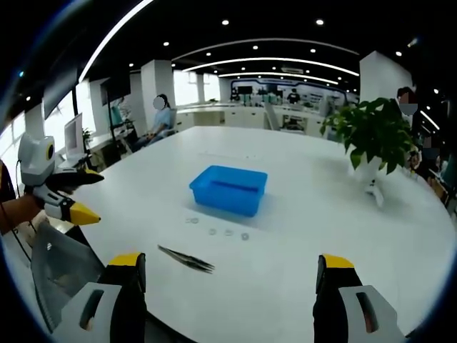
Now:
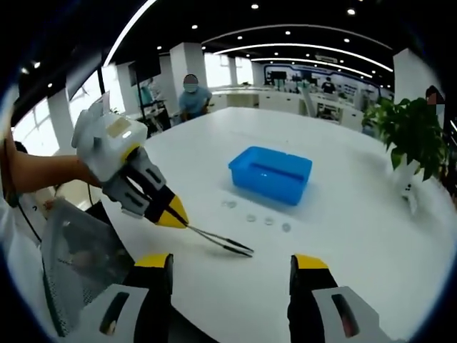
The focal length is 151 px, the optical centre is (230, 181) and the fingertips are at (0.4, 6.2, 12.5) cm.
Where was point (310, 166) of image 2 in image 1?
[266, 179]
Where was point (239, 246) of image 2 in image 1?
[201, 262]
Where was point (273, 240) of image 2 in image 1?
[233, 250]
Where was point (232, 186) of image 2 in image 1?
[194, 204]
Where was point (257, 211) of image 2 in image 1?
[218, 225]
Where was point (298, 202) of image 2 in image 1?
[256, 213]
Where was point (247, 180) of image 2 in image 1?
[207, 197]
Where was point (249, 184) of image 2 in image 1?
[209, 200]
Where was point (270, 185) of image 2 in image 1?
[228, 200]
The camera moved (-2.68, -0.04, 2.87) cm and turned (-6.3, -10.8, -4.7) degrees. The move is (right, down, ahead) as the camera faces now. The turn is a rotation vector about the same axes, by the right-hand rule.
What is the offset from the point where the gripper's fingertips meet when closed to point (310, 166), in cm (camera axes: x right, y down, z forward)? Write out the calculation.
Match in image 1: (266, 179)
Lens distortion: too large to triangulate
Depth ≈ 30.3 cm
Right of the camera ≈ 18.0 cm
Down from the camera ≈ -3.4 cm
Offset = (right, down, depth) - fingertips = (18.0, -3.4, 30.3) - (0.4, 6.2, 12.5) = (17.6, -9.6, 17.8) cm
Would closing now pinch that exact spot? no
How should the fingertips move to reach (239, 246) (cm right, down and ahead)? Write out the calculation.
Match in image 1: (201, 262)
Lens distortion: too large to triangulate
Depth ≈ 22.9 cm
Right of the camera ≈ 1.5 cm
Down from the camera ≈ 10.4 cm
Offset = (right, down, depth) - fingertips = (1.5, 10.4, 22.9) - (0.4, 6.2, 12.5) = (1.1, 4.2, 10.4) cm
Would closing now pinch that exact spot? no
